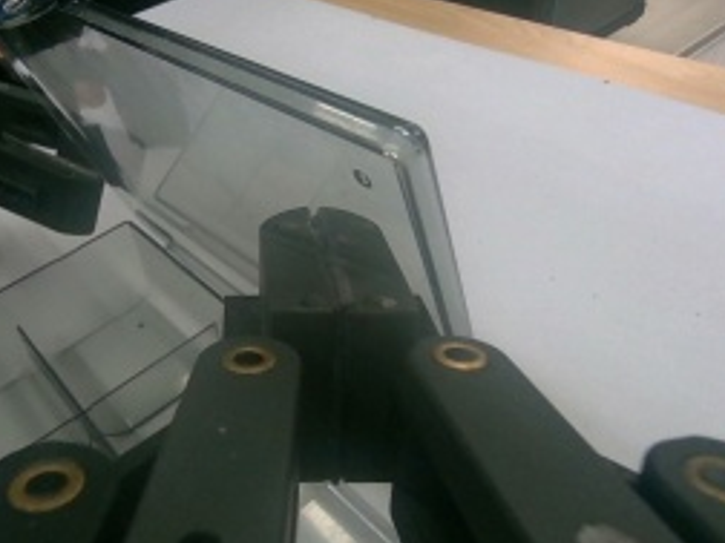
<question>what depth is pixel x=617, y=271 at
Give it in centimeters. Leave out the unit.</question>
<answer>29.2</answer>
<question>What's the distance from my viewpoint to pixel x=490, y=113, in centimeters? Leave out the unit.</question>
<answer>39.8</answer>
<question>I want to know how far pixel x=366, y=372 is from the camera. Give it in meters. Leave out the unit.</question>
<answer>0.081</answer>
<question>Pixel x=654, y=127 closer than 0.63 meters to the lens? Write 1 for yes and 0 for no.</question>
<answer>1</answer>
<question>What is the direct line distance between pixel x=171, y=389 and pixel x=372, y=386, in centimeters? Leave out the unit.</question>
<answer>18.2</answer>
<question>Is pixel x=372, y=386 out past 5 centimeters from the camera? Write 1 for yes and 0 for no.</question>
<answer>1</answer>
